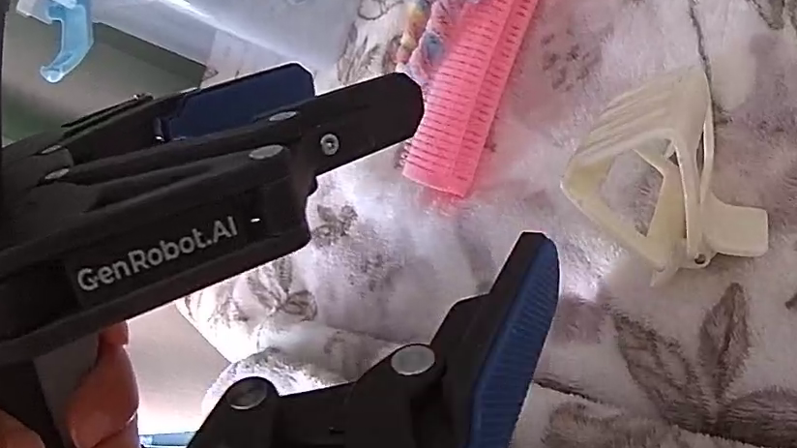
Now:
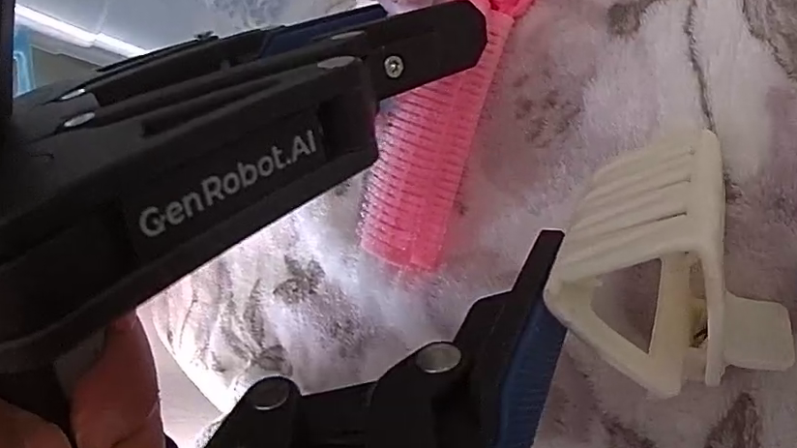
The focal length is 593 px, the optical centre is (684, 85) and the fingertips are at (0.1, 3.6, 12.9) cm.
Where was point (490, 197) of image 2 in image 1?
[520, 135]
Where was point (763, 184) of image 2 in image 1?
[749, 110]
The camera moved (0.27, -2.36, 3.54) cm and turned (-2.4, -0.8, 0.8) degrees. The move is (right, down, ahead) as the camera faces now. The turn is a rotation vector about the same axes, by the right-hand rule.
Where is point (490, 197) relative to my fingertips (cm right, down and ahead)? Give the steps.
Match in image 1: (520, 135)
Lens distortion: small
Corrected for the turn = (520, 135) rotated by (2.4, 0.8, -0.8) degrees = (530, 112)
Disparity in y = 112 - 197 = -85 px
Pixels from centre = 112 - 85 = 27 px
Depth = (focal length × move down - pixels from centre × move ahead) / disparity = (593 × (-2.36) - 27 × 3.54) / (-85) = (-1399.48 - 95.58) / (-85) = -1495.06 / (-85) = 17.6 cm
Right of the camera ≈ -6.1 cm
Down from the camera ≈ 3.5 cm
From the fingertips = (right, down, depth) - fingertips = (-6.1, 3.5, 17.6) - (0.1, 3.6, 12.9) = (-6.2, -0.1, 4.7) cm
If I closed now, would that point be between the fingertips? no
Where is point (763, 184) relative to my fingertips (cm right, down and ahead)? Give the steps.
Match in image 1: (749, 110)
Lens distortion: small
Corrected for the turn = (749, 110) rotated by (2.4, 0.8, -0.8) degrees = (758, 84)
Disparity in y = 84 - 184 = -100 px
Pixels from centre = 84 - 85 = -1 px
Depth = (focal length × move down - pixels from centre × move ahead) / disparity = (593 × (-2.36) - (-1) × 3.54) / (-100) = (-1399.48 - (-3.54)) / (-100) = -1395.94 / (-100) = 14.0 cm
Right of the camera = (x - centre x) × depth / focal length = (763 - 684) × 14.0 / 593 = 1.9 cm
Down from the camera = (y - centre y) × depth / focal length = (184 - 85) × 14.0 / 593 = 2.3 cm
From the fingertips = (right, down, depth) - fingertips = (1.9, 2.3, 14.0) - (0.1, 3.6, 12.9) = (1.8, -1.3, 1.1) cm
If I closed now, would that point be between the fingertips? maybe
